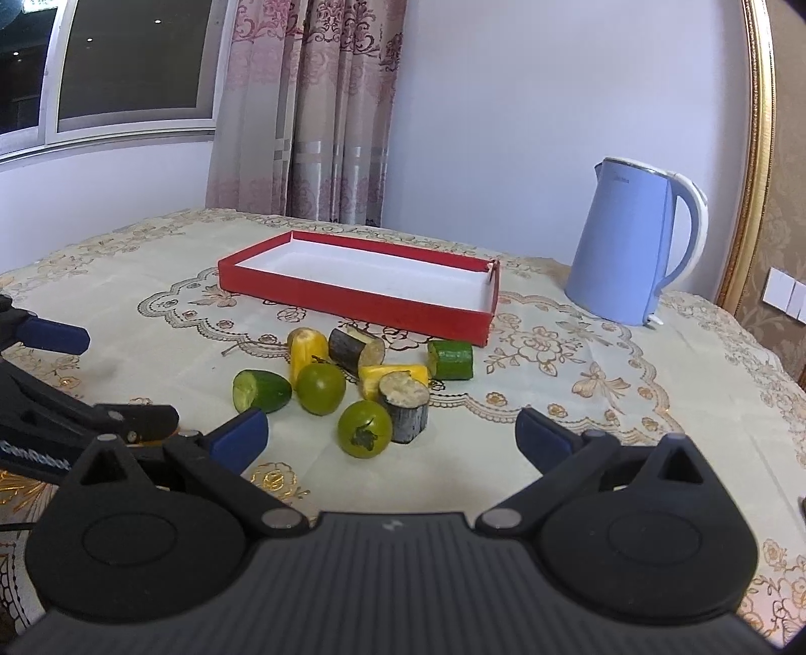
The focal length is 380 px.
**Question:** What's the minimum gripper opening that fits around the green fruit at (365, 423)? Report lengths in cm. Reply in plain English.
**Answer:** The estimated width of the green fruit at (365, 423) is 3.3 centimetres.

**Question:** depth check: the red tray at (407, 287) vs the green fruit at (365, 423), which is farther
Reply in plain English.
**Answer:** Of the pair the red tray at (407, 287) and the green fruit at (365, 423), the one farther out is the red tray.

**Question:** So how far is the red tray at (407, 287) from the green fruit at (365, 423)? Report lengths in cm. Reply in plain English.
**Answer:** The segment joining the red tray at (407, 287) and the green fruit at (365, 423) has a length of 29.1 centimetres.

